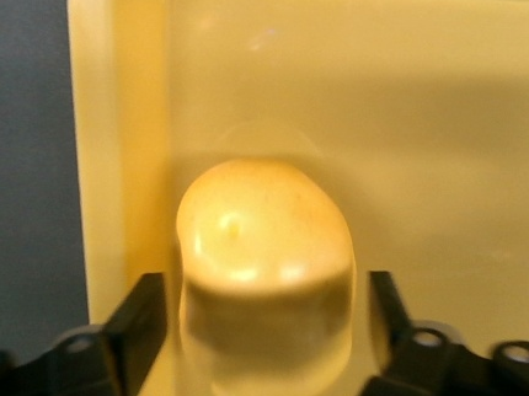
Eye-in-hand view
Q1. how far ahead along the gripper direction is the tray located at (470, 71)
Round it. Reply in plain English.
A1. 1 inch from the fingertips.

Q2. Give me the side offset to the tray located at (470, 71), measured from the fingertips. Round it. Reply in plain English.
A2. 3 inches right, roughly.

Q3. wrist camera: gripper needs up or down to point at the tray located at (470, 71)? Reply in plain English.
A3. Nudge it up.

